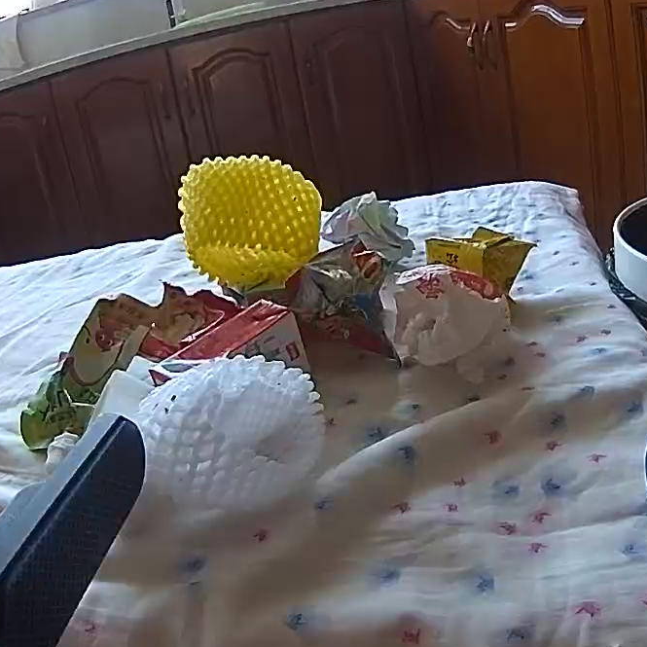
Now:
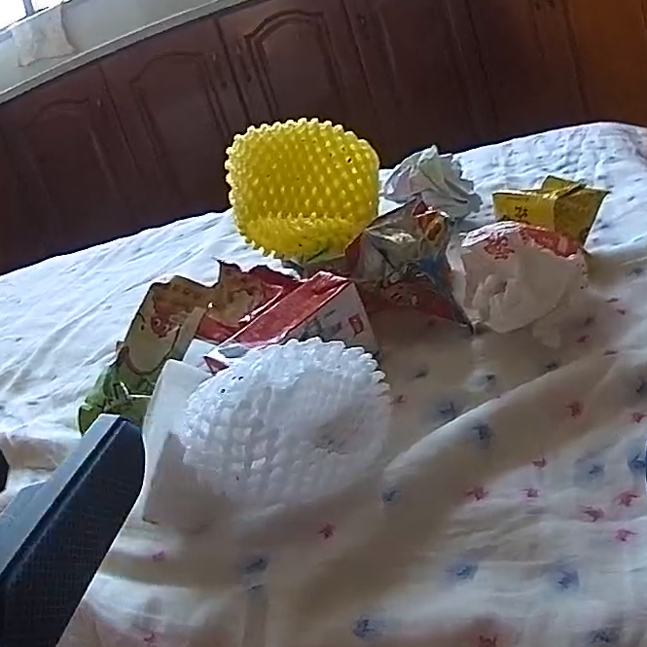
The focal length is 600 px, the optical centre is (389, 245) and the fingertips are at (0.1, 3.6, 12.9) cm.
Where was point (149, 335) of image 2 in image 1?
[93, 348]
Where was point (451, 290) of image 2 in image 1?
[382, 327]
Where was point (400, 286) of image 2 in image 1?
[335, 319]
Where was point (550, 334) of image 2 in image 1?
[473, 370]
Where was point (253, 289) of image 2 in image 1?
[195, 313]
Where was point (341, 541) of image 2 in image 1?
[276, 544]
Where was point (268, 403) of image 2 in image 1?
[216, 409]
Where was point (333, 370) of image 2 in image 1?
[274, 386]
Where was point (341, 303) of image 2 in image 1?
[280, 330]
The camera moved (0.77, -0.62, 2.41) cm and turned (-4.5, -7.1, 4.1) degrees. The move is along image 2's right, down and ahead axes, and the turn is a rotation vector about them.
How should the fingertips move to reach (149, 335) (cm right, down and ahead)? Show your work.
Match in image 1: (93, 348)
Lens distortion: too large to triangulate
Depth: about 34.6 cm
Right of the camera: about -14.8 cm
Down from the camera: about 5.5 cm
From the fingertips = (right, down, depth) - fingertips = (-14.8, 5.5, 34.6) - (0.1, 3.6, 12.9) = (-14.9, 1.9, 21.7) cm
Between the fingers? no
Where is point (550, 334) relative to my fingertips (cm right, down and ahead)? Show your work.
Match in image 1: (473, 370)
Lens distortion: small
Corrected for the turn = (473, 370) rotated by (4.5, 7.1, -4.1) degrees = (556, 315)
Disparity in y = 315 - 334 = -19 px
Pixels from centre = 315 - 245 = 70 px
Depth = (focal length * move down - pixels from centre * move ahead) / disparity = (600 * (-0.62) - 70 * 2.41) / (-19) = (-372 - 168.7) / (-19) = -540.7 / (-19) = 28.5 cm
Right of the camera: about 7.9 cm
Down from the camera: about 4.4 cm
From the fingertips = (right, down, depth) - fingertips = (7.9, 4.4, 28.5) - (0.1, 3.6, 12.9) = (7.8, 0.8, 15.6) cm
Between the fingers? no
